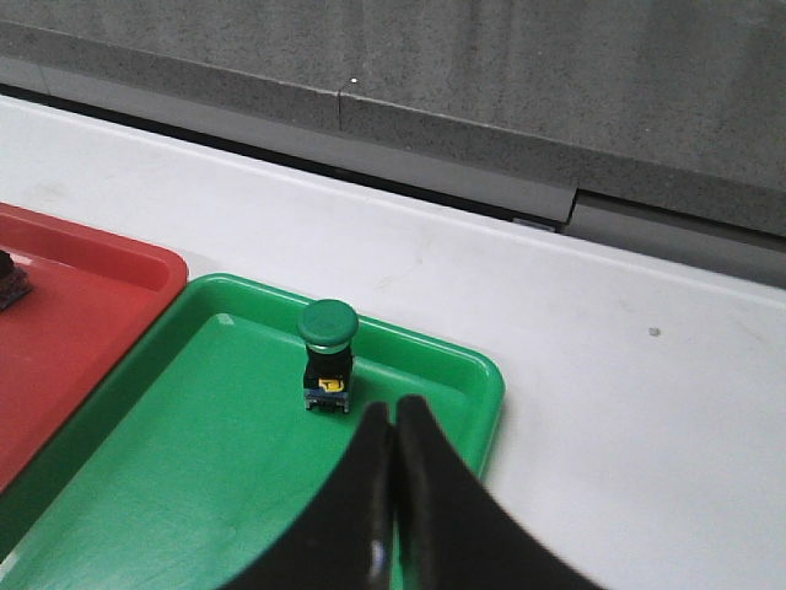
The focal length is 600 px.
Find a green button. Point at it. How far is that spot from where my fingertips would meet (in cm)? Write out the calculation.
Where the fingertips would meet: at (404, 446), depth ~ 11.7 cm
Green button: at (328, 320), depth ~ 37.5 cm
Ahead = object depth - fingertip depth = 37.5 - 11.7 = 25.8 cm
Right of the fingertips ~ -4.1 cm
Down from the fingertips ~ -0.7 cm
Total distance = sqrt(ahead**2 + right**2 + down**2) = sqrt(25.8**2 + (-4.1)**2 + (-0.7)**2) = 26.1 cm
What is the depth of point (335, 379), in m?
0.39
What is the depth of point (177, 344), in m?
0.45
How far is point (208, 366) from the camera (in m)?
0.44
